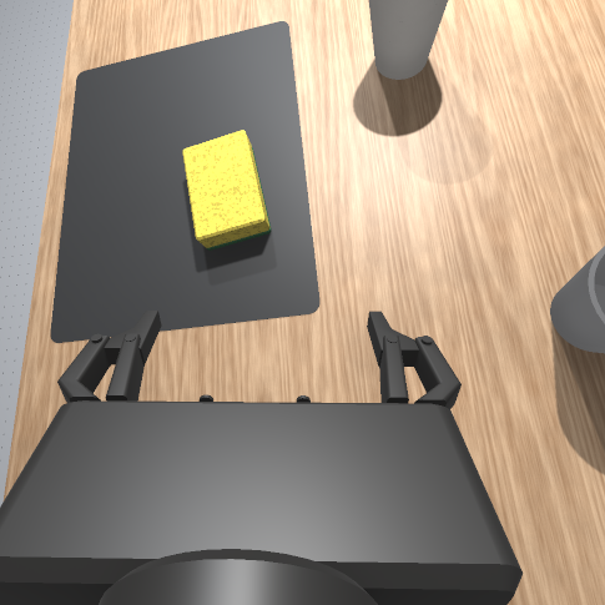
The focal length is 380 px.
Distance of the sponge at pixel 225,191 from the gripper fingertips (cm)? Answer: 18.7 cm
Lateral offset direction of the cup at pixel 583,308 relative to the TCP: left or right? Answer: right
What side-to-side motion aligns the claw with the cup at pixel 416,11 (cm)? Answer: right 11.2 cm
